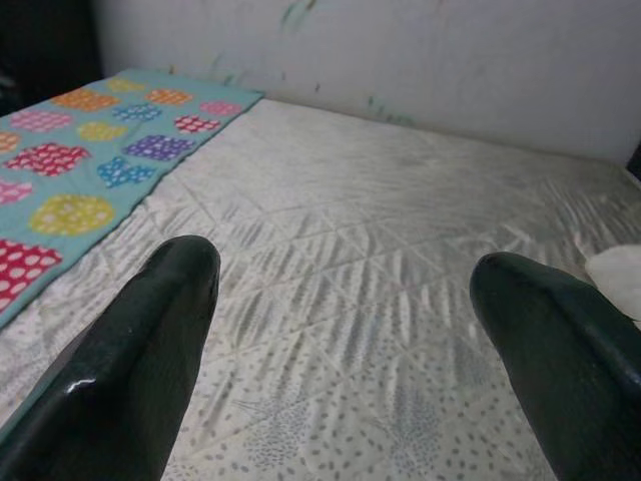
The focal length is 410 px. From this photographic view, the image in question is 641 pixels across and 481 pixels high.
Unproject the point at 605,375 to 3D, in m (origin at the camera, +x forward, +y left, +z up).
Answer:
(0.062, -0.043, -0.021)

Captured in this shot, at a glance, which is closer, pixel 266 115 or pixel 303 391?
pixel 303 391

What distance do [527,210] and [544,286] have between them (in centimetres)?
100.0

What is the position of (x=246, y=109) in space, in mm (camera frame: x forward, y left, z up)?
(1280, 247, 410)

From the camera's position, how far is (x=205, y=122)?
1.143m

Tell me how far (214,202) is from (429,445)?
0.577m

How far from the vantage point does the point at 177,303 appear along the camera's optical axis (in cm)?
7.4

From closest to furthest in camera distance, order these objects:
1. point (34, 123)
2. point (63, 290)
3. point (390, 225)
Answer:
1. point (63, 290)
2. point (390, 225)
3. point (34, 123)

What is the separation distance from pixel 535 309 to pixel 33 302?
65.3 cm

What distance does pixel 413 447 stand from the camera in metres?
0.452

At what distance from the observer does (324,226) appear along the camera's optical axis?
79.3cm

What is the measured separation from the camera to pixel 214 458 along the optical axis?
41.6 centimetres

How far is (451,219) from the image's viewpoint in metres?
0.889

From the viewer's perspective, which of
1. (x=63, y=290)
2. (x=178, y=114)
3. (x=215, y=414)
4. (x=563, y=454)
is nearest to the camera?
(x=563, y=454)

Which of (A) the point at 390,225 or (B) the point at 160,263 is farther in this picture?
(A) the point at 390,225

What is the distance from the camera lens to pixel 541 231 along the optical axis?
35.49 inches

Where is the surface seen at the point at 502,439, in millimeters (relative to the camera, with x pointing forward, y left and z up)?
(475, -207, -234)

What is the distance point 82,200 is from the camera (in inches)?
29.82

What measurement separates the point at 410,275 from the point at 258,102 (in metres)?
0.911

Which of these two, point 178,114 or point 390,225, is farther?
point 178,114

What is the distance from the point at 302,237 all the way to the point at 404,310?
0.232 metres

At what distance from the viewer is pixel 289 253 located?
27.93 inches
